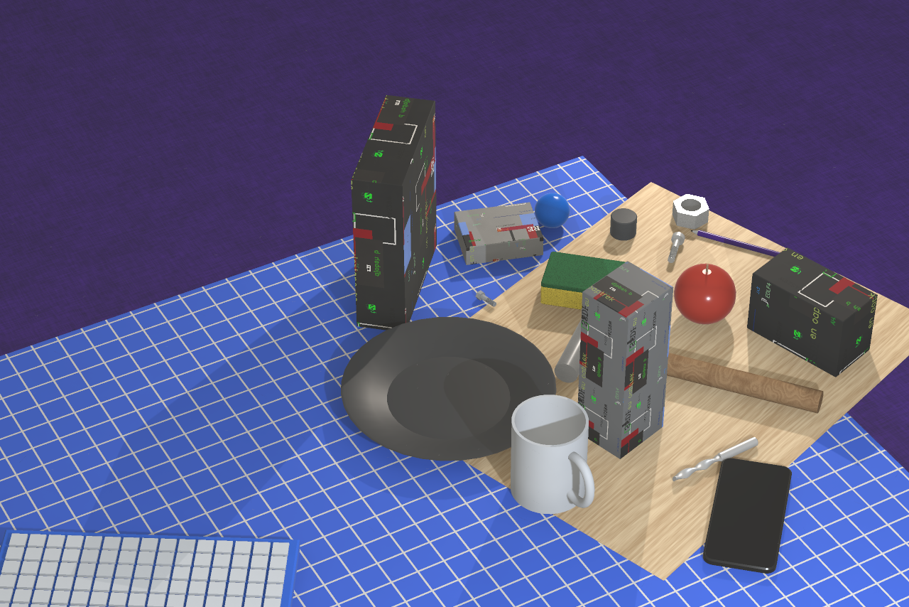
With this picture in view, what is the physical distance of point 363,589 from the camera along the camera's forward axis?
7.529ft

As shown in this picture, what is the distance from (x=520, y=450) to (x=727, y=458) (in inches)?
9.37

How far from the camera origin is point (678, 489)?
2402 mm

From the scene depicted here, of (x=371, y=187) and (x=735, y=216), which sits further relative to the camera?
(x=735, y=216)

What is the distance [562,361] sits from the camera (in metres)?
2.520

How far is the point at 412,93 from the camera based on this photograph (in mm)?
4369

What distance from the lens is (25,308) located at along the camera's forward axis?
12.741 ft

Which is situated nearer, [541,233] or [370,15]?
[541,233]

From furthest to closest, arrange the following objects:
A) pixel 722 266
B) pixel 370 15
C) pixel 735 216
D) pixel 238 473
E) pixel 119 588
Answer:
pixel 370 15 → pixel 735 216 → pixel 722 266 → pixel 238 473 → pixel 119 588

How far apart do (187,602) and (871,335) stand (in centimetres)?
82.4

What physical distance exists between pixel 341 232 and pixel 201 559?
5.840ft

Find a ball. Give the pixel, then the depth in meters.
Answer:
(552,210), 2.715 meters

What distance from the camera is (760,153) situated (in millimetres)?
4217

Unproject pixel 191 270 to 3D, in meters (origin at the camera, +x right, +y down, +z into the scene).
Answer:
(-0.453, -0.057, 3.961)

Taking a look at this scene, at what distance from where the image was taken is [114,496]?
2.397m

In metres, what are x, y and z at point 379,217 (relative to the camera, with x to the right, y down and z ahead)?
(-0.081, -0.094, 2.497)

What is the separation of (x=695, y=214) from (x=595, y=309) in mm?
426

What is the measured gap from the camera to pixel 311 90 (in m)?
4.378

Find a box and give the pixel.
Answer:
[624, 357]
